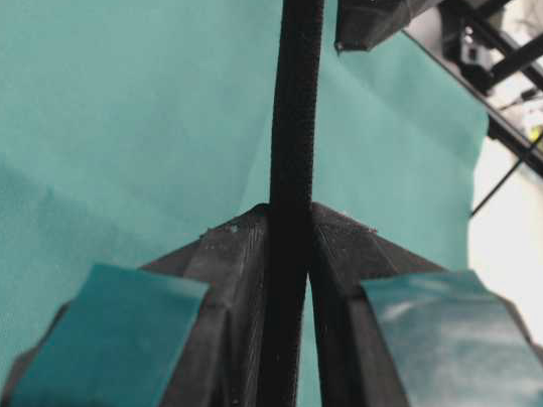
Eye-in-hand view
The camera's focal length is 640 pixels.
Query: The spot at (379, 212) and the spot at (80, 6): distance? (in centimeters) Reply in plain English.
Result: Roughly 27.4 centimeters.
Query: Give the depth of the spot at (80, 6) relative to the camera. (in centimeters) Reply in plain English.
Result: The camera is 42.3 centimeters from the spot at (80, 6).
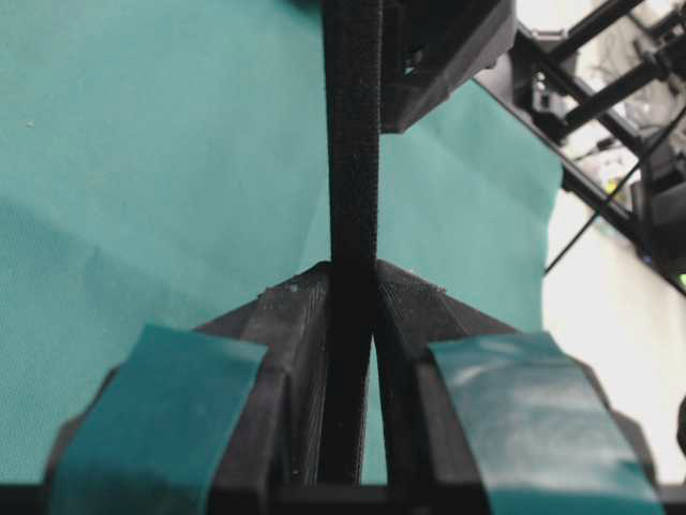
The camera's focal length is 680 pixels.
Query: The spot at (225, 197) and the spot at (240, 135): distance? (in centimeters) Reply in plain English.
Result: Roughly 5.7 centimeters.
Query: Give the depth of the spot at (476, 134) relative to the camera. (in centimeters) Reply in plain English.
Result: The camera is 65.3 centimeters from the spot at (476, 134).
